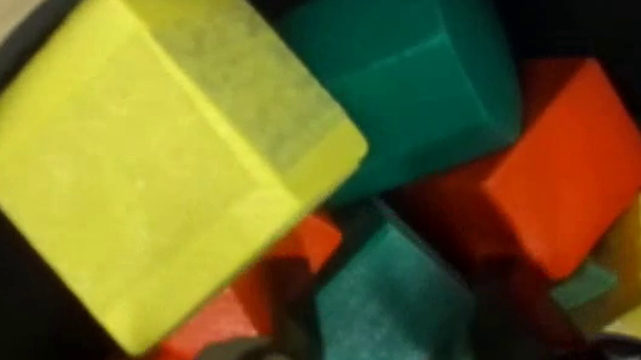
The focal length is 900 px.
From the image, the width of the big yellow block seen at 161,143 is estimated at 47 millimetres.
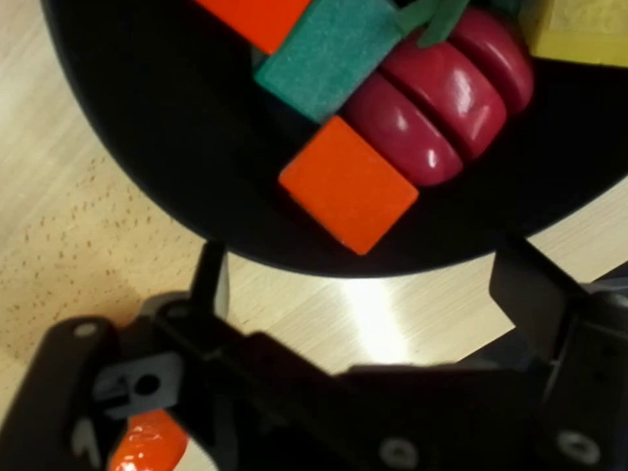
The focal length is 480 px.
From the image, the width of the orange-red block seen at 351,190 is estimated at 36 millimetres.
